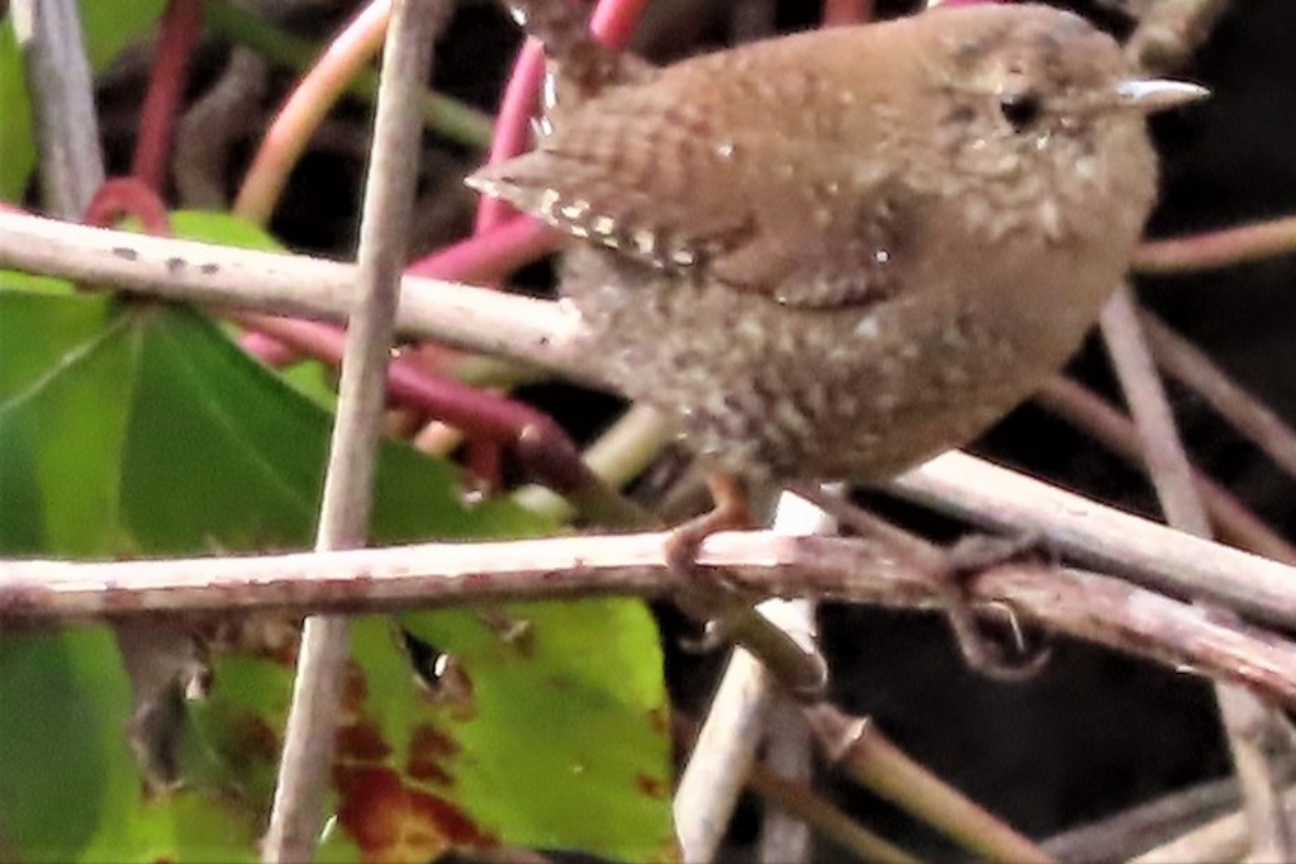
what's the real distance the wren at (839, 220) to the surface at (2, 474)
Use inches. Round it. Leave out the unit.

4

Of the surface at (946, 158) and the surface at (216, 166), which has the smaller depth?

surface at (946, 158)

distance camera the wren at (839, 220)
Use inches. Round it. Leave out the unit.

12

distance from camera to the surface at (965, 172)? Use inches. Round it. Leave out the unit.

12

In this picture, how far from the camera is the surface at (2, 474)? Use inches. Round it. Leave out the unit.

13

